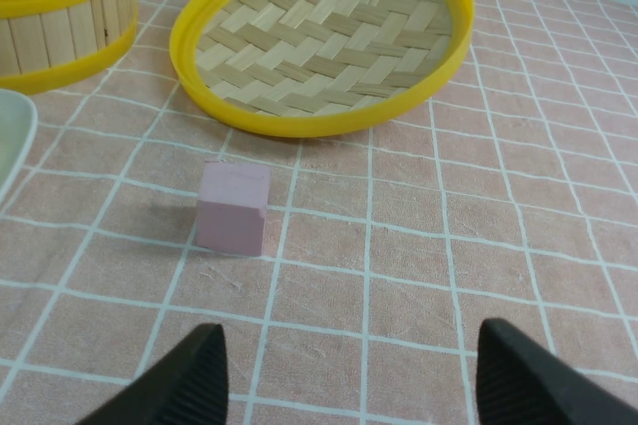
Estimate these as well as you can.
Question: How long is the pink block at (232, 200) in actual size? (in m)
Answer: Approx. 0.048 m

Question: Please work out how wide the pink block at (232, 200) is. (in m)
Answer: Approx. 0.034 m

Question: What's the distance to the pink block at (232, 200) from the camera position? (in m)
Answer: Approx. 0.266 m

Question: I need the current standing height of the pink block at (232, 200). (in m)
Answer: Approx. 0.036 m

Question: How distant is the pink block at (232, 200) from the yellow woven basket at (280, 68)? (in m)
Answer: Approx. 0.180 m

